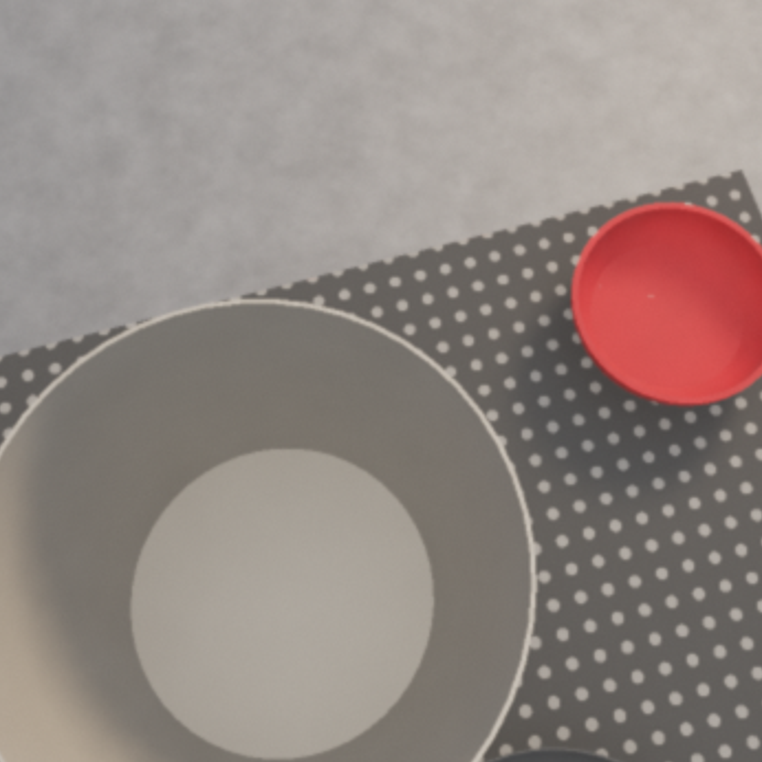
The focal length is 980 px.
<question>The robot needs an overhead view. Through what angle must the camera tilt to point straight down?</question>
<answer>16 degrees</answer>
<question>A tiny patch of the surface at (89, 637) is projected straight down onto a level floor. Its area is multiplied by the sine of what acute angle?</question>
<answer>16 degrees</answer>
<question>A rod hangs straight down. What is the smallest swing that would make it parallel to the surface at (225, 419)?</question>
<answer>17 degrees</answer>
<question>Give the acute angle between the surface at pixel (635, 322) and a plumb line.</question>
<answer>90 degrees</answer>
